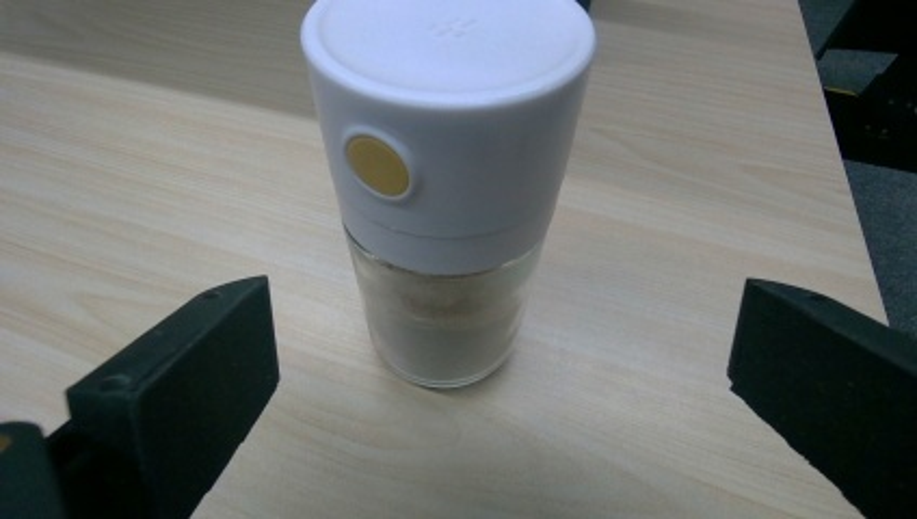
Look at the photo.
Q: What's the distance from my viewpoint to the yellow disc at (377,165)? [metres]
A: Approximately 0.110m
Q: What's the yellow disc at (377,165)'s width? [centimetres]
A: Approximately 1.7cm
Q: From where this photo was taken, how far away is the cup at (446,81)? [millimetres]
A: Approximately 100mm
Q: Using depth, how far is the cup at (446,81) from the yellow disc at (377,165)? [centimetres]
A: Approximately 2.5cm
